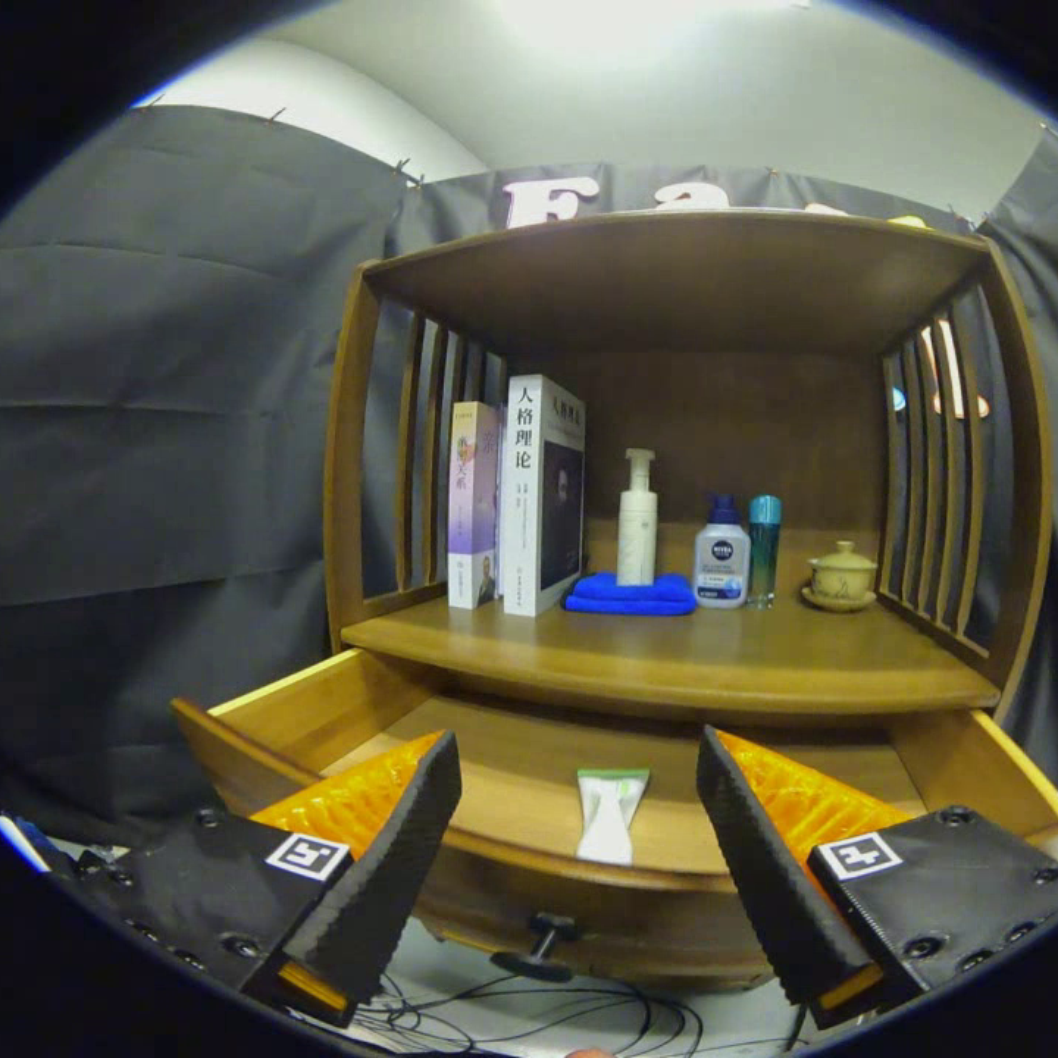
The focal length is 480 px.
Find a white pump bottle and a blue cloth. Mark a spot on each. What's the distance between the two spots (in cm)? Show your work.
White pump bottle: at (632, 501), depth ≈ 54.1 cm
Blue cloth: at (600, 597), depth ≈ 48.9 cm
Gap across the image ≈ 12.4 cm
Depth gap = 54.1 - 48.9 = 5.2 cm
Total distance = √(gap across the image² + depth gap²) = √(12.4² + 5.2²) = 13.4 cm
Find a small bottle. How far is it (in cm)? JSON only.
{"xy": [763, 512], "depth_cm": 50.7}
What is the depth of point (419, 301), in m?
0.429
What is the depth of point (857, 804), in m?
0.087
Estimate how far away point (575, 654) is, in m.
0.359
